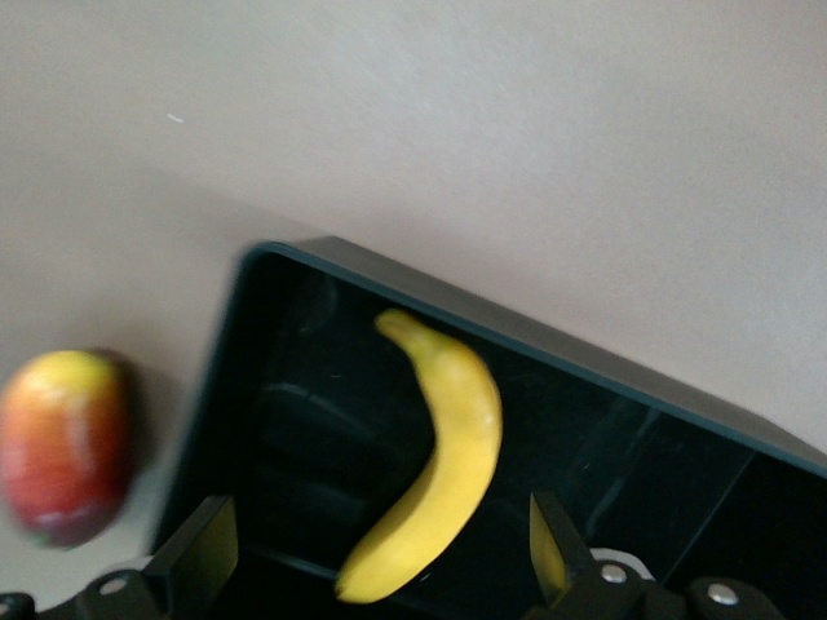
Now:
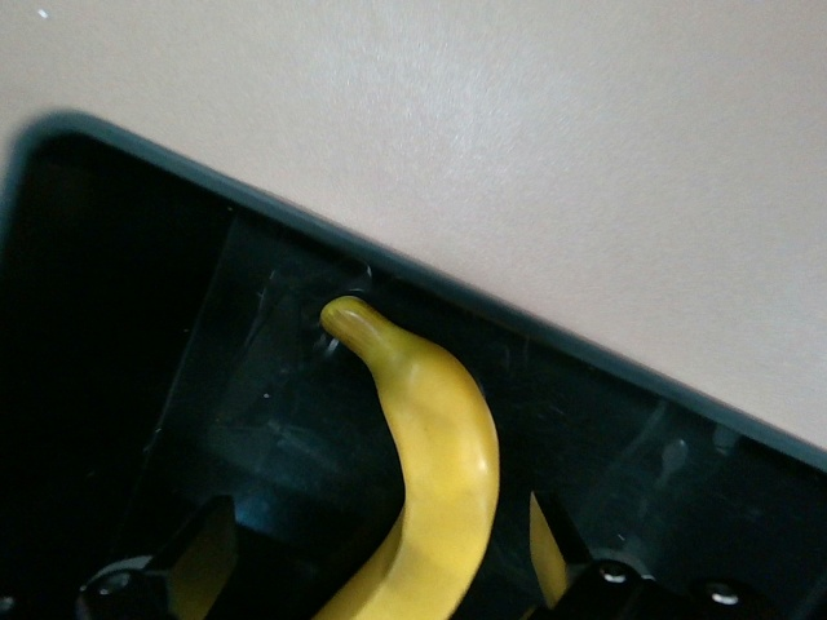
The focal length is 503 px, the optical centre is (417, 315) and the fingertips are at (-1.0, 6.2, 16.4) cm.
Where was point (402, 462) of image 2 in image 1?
[432, 419]
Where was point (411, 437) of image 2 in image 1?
[440, 403]
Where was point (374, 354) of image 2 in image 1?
[413, 348]
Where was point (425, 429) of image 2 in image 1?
[450, 397]
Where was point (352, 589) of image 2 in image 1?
[395, 512]
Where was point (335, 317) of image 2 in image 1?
[385, 323]
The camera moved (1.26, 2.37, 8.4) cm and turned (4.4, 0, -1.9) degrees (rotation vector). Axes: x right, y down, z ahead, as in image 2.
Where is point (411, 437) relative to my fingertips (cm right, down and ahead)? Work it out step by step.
In image 1: (440, 403)
Lens distortion: small
Without the rotation = (440, 403) rotated by (-4.4, 0, 1.9) degrees = (437, 444)
Disparity in x = 437 − 411 = 26 px
Pixels from centre = 437 − 417 = 20 px
Depth = (focal length × move right − pixels from centre × move ahead) ÷ disparity = (503 × 1.26 − 20 × 8.4) ÷ 26 = (633.78 − 168) ÷ 26 = 465.78 ÷ 26 = 17.9 cm
Right of the camera = (x − centre x) × depth ÷ focal length = (411 − 417) × 17.9 ÷ 503 = -0.2 cm
Down from the camera = (y − centre y) × depth ÷ focal length = (437 − 315) × 17.9 ÷ 503 = 4.3 cm
Offset = (right, down, depth) − fingertips = (-0.2, 4.3, 17.9) − (-1.0, 6.2, 16.4) = (0.8, -1.9, 1.5) cm
Would closing now pinch that exact spot? no
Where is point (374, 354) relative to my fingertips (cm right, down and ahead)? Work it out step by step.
In image 1: (413, 348)
Lens distortion: small
Without the rotation = (413, 348) rotated by (-4.4, 0, 1.9) degrees = (411, 387)
Disparity in x = 411 − 374 = 37 px
Pixels from centre = 411 − 417 = -6 px
Depth = (focal length × move right − pixels from centre × move ahead) ÷ disparity = (503 × 1.26 − (-6) × 8.4) ÷ 37 = (633.78 − (-50.4)) ÷ 37 = 684.18 ÷ 37 = 18.5 cm
Right of the camera = (x − centre x) × depth ÷ focal length = (374 − 417) × 18.5 ÷ 503 = -1.6 cm
Down from the camera = (y − centre y) × depth ÷ focal length = (354 − 315) × 18.5 ÷ 503 = 1.4 cm
Offset = (right, down, depth) − fingertips = (-1.6, 1.4, 18.5) − (-1.0, 6.2, 16.4) = (-0.6, -4.8, 2.1) cm
Would closing now pinch that exact spot? no
